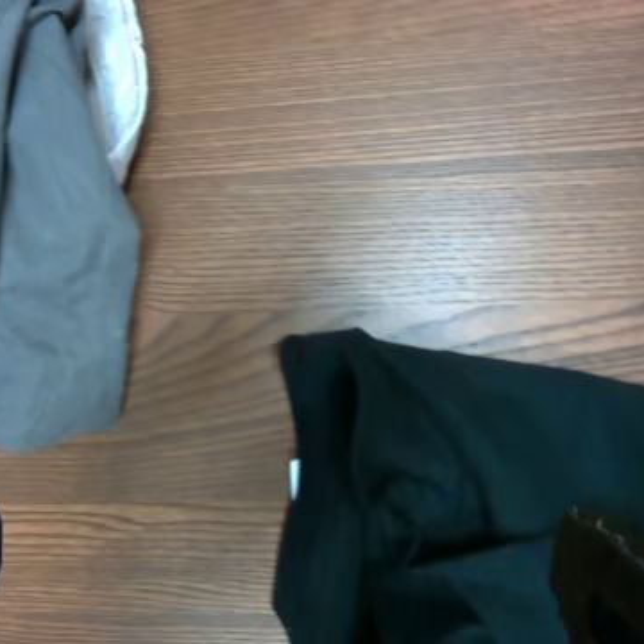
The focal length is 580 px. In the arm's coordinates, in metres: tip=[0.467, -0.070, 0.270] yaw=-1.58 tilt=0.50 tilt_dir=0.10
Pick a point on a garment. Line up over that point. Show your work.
Garment: at (458, 446)
Going straight down, the gripper lands at: (302, 394)
Offset right in the picture ≈ 0.092 m
Offset up in the picture ≈ -0.028 m
Picture right, in the arm's axes = (cos(yaw), sin(yaw)) = (cos(-1.58), sin(-1.58)) = (-0.009, -1.000)
Picture up, in the arm's axes = (-sin(yaw), cos(yaw)) = (1.000, -0.009)
Move = offset right × picture right + offset up × picture up = 0.092 × (-0.009, -1.000) + (-0.028) × (1.000, -0.009) = (-0.029, -0.092) m
New position = tip + move = (0.467, -0.070) + (-0.029, -0.092) = (0.438, -0.162) m
Length of the move = √((-0.029)² + (-0.092)²) = 0.096 m
Lined up to begin with (within 0.02 m)? 0.096 ≥ 0.02, so no
